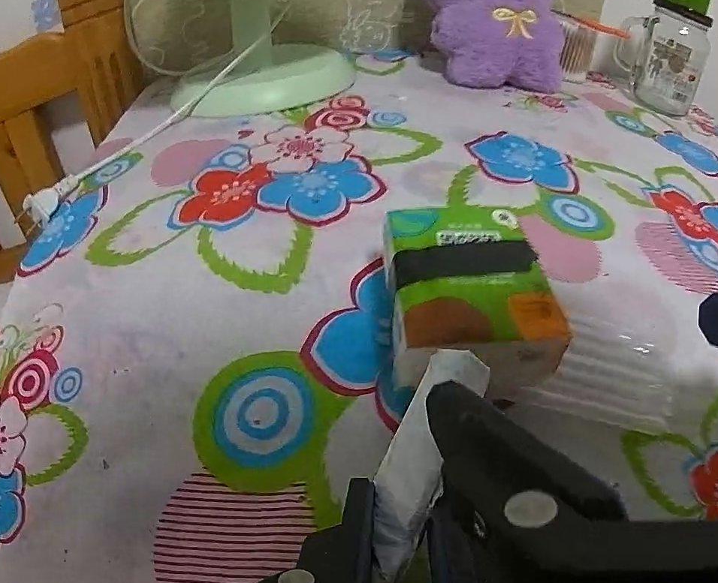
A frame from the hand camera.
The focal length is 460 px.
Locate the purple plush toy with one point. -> (496, 7)
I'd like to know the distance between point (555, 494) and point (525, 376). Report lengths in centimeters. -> 8.9
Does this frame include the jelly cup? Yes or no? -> No.
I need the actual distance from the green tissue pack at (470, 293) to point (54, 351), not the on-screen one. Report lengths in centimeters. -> 17.7
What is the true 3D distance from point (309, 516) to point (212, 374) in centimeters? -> 6.7
